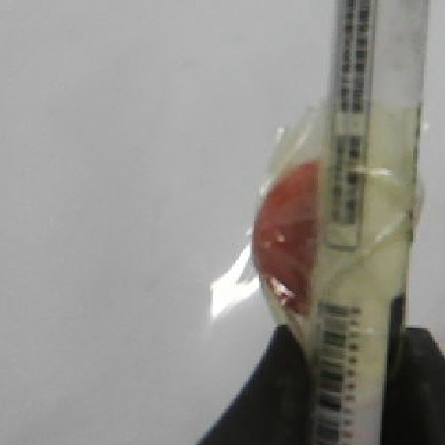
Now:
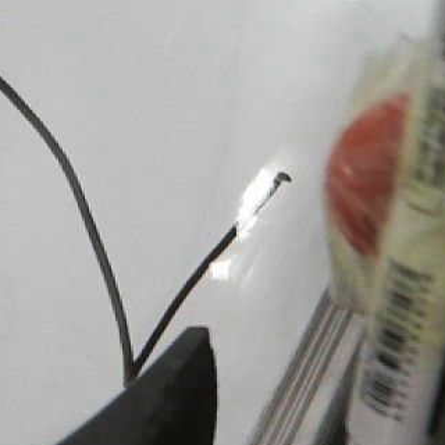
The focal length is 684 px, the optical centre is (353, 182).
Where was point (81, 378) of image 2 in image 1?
hidden
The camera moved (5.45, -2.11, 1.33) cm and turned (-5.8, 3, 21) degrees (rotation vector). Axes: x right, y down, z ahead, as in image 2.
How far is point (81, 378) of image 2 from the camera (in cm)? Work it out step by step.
Match in image 1: hidden, so can't triangulate
Estimated depth ≈ 18.6 cm
